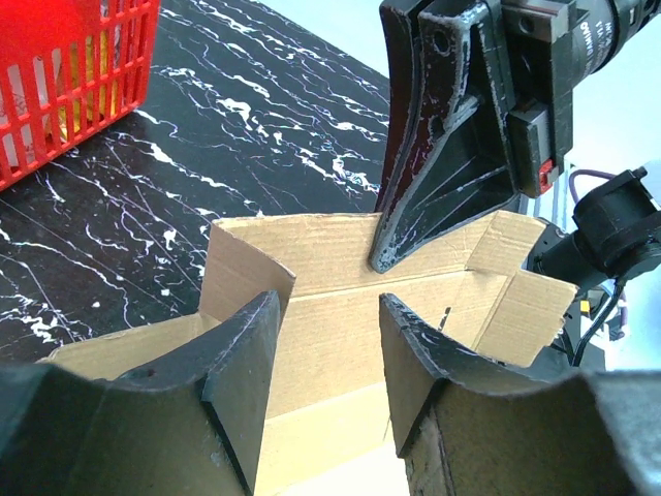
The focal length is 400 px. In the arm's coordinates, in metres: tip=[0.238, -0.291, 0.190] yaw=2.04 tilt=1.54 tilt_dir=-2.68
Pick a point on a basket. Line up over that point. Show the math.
Basket: at (74, 56)
Spot straight below the gripper: (279, 376)
Offset right in the picture ≈ -0.177 m
Offset up in the picture ≈ 0.221 m
Picture right, in the arm's axes = (cos(yaw), sin(yaw)) = (cos(2.04), sin(2.04)) = (-0.452, 0.892)
Picture up, in the arm's axes = (-sin(yaw), cos(yaw)) = (-0.892, -0.452)
Move = offset right × picture right + offset up × picture up = -0.177 × (-0.452, 0.892) + 0.221 × (-0.892, -0.452) = (-0.117, -0.258) m
New position = tip + move = (0.238, -0.291) + (-0.117, -0.258) = (0.121, -0.549) m
Distance to move = √((-0.117)² + (-0.258)²) = 0.283 m
Lined up before the move (within 0.02 m)? 0.283 ≥ 0.02, so no
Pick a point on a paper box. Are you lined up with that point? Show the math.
Paper box: at (326, 415)
Spot straight below the gripper: (279, 376)
Offset right in the picture ≈ 0.040 m
Offset up in the picture ≈ -0.003 m
Picture right, in the arm's axes = (cos(yaw), sin(yaw)) = (cos(2.04), sin(2.04)) = (-0.452, 0.892)
Picture up, in the arm's axes = (-sin(yaw), cos(yaw)) = (-0.892, -0.452)
Move = offset right × picture right + offset up × picture up = 0.040 × (-0.452, 0.892) + (-0.003) × (-0.892, -0.452) = (-0.015, 0.037) m
New position = tip + move = (0.238, -0.291) + (-0.015, 0.037) = (0.223, -0.254) m
Distance to move = √((-0.015)² + 0.037²) = 0.040 m
Lined up (within 0.02 m)? 0.040 ≥ 0.02, so no
